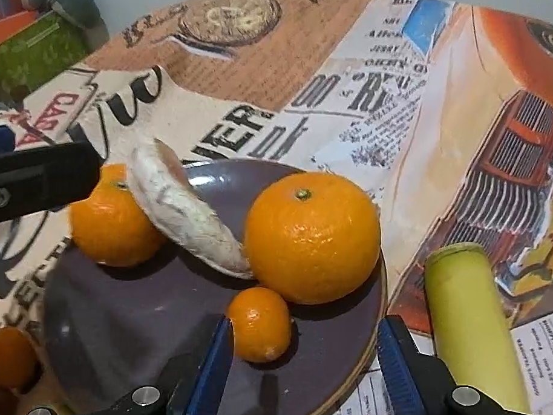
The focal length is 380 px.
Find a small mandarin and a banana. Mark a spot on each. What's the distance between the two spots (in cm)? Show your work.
Small mandarin: at (261, 324), depth ≈ 15.6 cm
Banana: at (474, 324), depth ≈ 15.0 cm
Difference across the image ≈ 9.3 cm
Depth difference = 15.6 - 15.0 = 0.6 cm
Straight-line distance = sqrt(difference across the image^2 + depth difference^2) = sqrt(9.3^2 + 0.6^2) = 9.3 cm
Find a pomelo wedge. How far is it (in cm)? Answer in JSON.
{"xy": [187, 214], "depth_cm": 17.2}
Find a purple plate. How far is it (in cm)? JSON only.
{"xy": [120, 317], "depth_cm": 19.1}
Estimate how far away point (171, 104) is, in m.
0.339
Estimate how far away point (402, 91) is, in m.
0.306
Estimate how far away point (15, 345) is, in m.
0.161
